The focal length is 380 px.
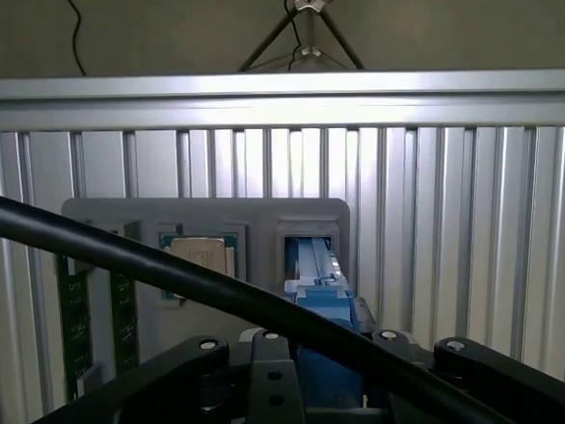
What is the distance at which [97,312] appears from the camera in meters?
0.282

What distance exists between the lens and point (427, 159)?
260 millimetres

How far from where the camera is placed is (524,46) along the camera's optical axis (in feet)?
3.574

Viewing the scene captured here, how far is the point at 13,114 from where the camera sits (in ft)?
0.911

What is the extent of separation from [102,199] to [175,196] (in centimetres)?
5.2

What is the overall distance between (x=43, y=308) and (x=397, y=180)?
283 millimetres

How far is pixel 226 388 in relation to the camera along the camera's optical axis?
0.099 meters

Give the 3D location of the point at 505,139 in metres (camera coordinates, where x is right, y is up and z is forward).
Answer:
(0.154, 0.050, 0.255)

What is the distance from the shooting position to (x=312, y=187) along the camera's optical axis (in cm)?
26.7

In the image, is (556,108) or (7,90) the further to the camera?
(7,90)

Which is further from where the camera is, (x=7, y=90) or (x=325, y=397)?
(x=7, y=90)

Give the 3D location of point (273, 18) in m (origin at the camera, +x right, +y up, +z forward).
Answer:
(-0.026, 0.562, 1.095)

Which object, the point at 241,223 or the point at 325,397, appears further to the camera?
the point at 241,223

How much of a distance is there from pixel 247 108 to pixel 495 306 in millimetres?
226

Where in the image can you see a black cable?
(178, 277)

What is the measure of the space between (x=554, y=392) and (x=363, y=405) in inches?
1.98

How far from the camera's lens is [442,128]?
0.847 feet

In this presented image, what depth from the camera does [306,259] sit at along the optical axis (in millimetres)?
182
